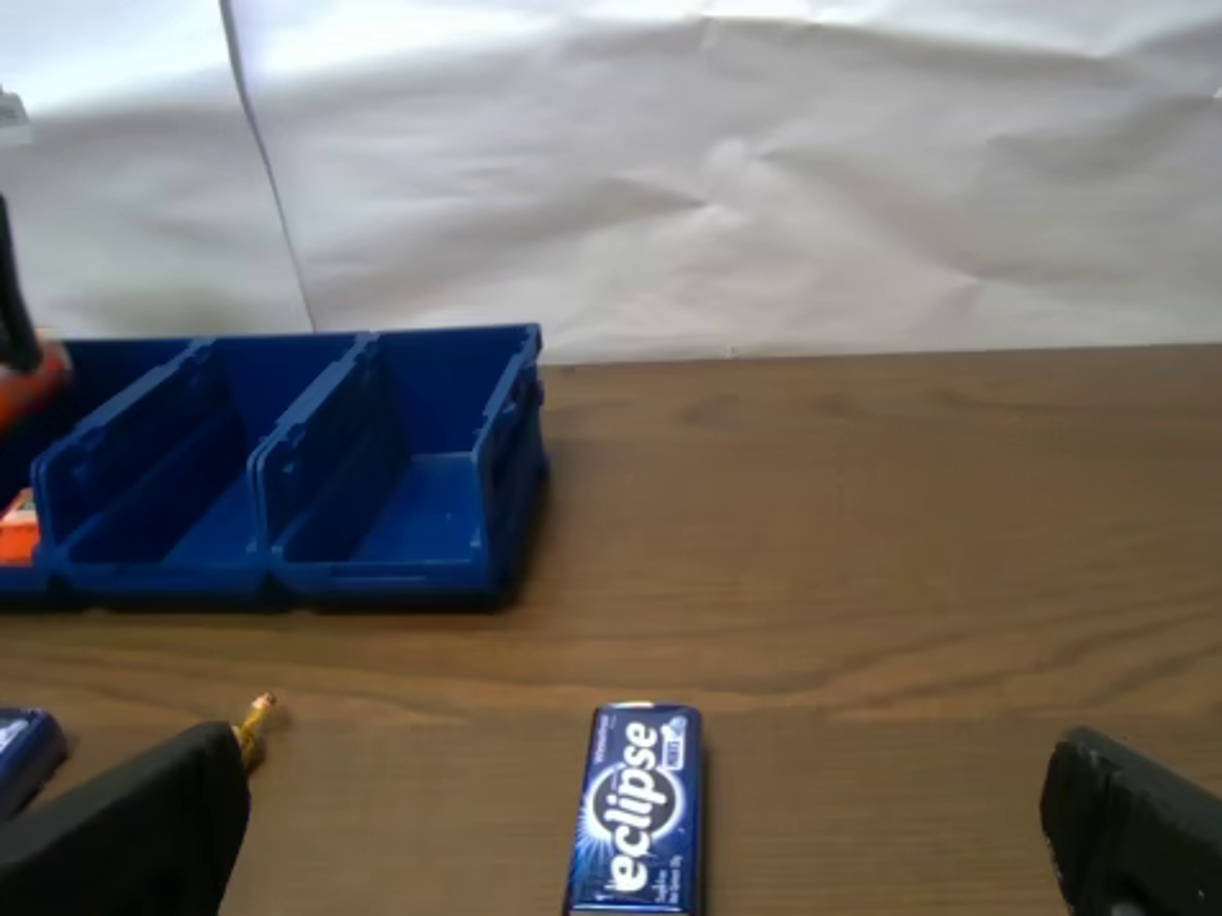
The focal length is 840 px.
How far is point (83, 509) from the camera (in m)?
0.378
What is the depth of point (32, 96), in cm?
54.0
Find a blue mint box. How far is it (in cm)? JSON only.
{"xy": [637, 850], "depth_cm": 24.8}
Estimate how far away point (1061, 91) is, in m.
0.500
